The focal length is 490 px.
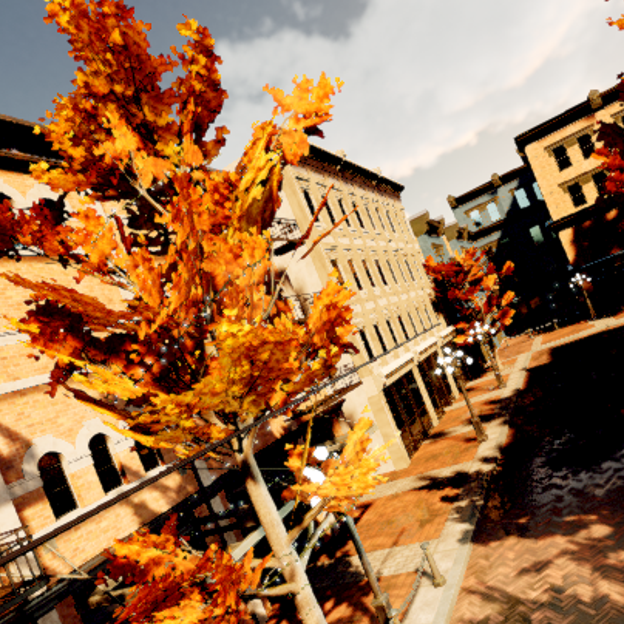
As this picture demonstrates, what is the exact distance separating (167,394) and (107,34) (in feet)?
15.0

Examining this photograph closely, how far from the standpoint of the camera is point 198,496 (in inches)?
435

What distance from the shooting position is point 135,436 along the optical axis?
6072 millimetres

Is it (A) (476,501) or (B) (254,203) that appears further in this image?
(A) (476,501)

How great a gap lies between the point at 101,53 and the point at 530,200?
48098 millimetres

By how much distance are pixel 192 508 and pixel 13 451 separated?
380 cm

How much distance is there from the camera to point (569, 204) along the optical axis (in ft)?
118

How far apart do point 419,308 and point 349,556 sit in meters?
17.2

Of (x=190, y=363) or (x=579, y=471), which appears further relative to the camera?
(x=579, y=471)

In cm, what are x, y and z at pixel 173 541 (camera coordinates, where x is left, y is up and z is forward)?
(185, -314, 686)

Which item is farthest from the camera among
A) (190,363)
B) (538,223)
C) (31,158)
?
(538,223)

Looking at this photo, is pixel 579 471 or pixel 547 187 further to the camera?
pixel 547 187

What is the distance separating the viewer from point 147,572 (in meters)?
6.47

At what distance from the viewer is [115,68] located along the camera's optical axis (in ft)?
22.7

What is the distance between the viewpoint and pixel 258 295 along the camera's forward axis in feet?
24.0

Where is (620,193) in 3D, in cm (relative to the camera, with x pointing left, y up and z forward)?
(-2000, 764, 3031)

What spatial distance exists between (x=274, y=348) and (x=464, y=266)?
24668 mm

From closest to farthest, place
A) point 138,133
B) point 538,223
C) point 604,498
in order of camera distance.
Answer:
point 138,133 → point 604,498 → point 538,223

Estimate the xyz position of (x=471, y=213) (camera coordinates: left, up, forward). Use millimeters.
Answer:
(-16804, 10144, 50379)

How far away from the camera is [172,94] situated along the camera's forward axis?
23.6 ft

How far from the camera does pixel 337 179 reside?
77.5 ft

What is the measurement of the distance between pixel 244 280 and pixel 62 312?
2221 mm

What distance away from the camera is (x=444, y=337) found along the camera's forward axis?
28405mm
